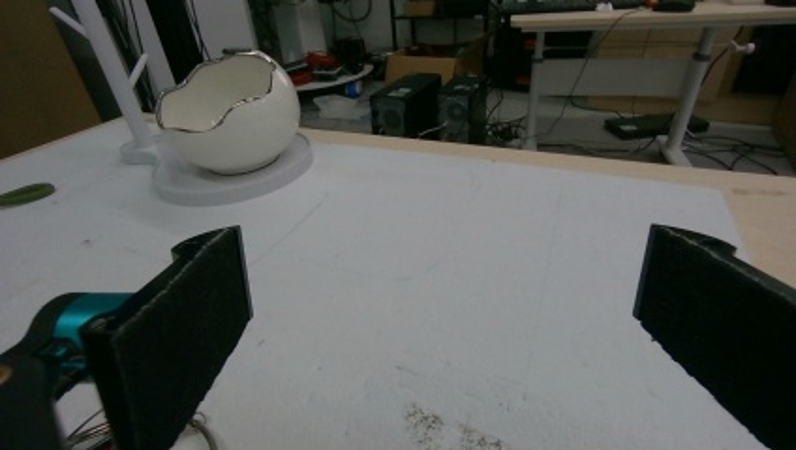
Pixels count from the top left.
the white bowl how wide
about 12.5 cm
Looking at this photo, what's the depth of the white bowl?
about 43.5 cm
